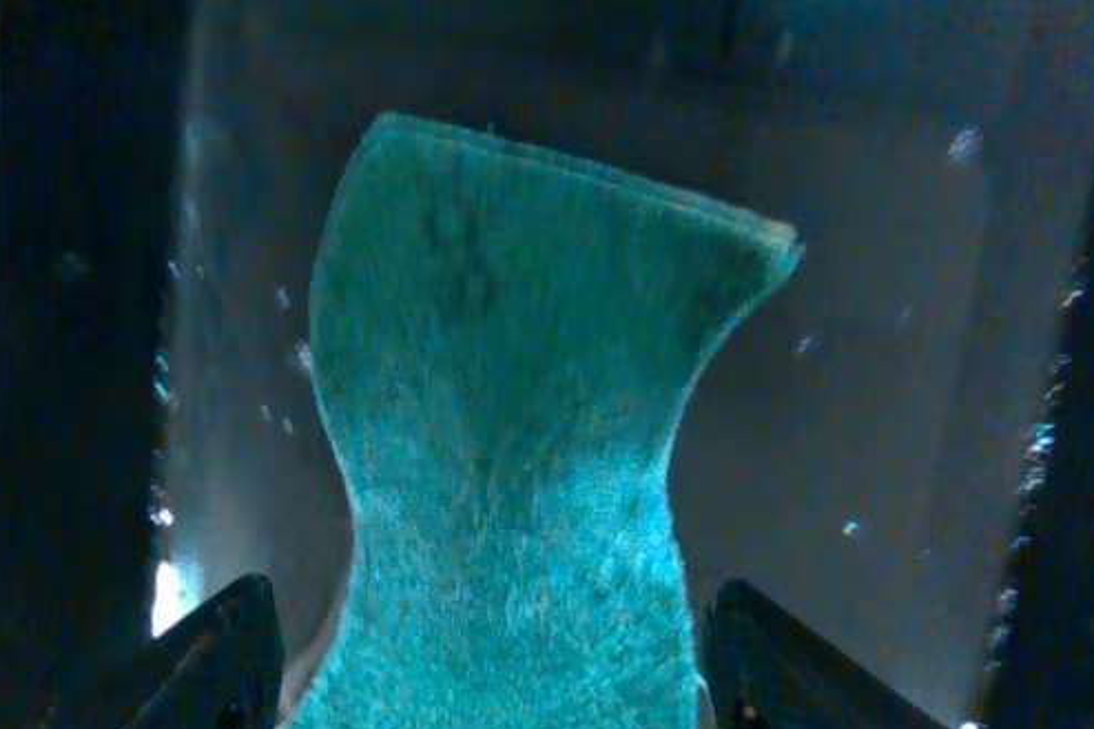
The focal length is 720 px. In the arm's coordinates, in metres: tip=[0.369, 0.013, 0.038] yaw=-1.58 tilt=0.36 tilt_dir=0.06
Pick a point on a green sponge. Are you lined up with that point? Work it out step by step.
Green sponge: pixel (510, 406)
Where the gripper would land: (487, 567)
Gap right in the picture ≈ 0.003 m
Gap up in the picture ≈ 0.026 m
Picture right, in the arm's axes = (cos(yaw), sin(yaw)) = (cos(-1.58), sin(-1.58)) = (-0.009, -1.000)
Picture up, in the arm's axes = (-sin(yaw), cos(yaw)) = (1.000, -0.009)
Move = gap right · picture right + gap up · picture up = 0.003 · (-0.009, -1.000) + 0.026 · (1.000, -0.009) = (0.026, -0.003) m
Target = tip + move = (0.369, 0.013) + (0.026, -0.003) = (0.395, 0.010) m
Length of the move = √(0.026² + (-0.003)²) = 0.026 m
Lined up (within 0.02 m)? 0.026 ≥ 0.02, so no
